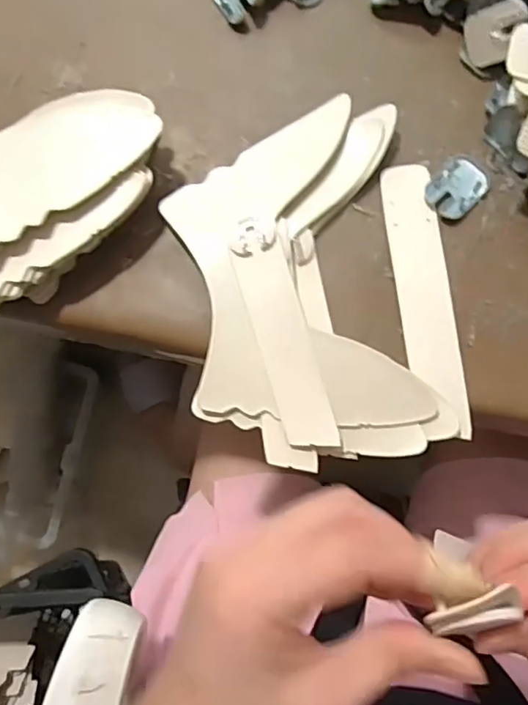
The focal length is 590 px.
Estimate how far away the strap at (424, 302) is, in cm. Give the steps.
Edges: (412, 164), (457, 435)
Actual span ≈ 17.2 cm
Span in pixels = √((457 - 412)² + (435 - 164)²) = 275 px
Distance from the camera = focal length · actual span / span in pixels = 590 · 17.2 / 275 = 36.9 cm
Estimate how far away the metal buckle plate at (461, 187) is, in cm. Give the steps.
Edges: (478, 167), (434, 211)
Actual span ≈ 4.0 cm
Span in pixels = √((478 - 434)² + (211 - 167)²) = 62 px
Distance from the camera = focal length · actual span / span in pixels = 590 · 4.0 / 62 = 38.1 cm
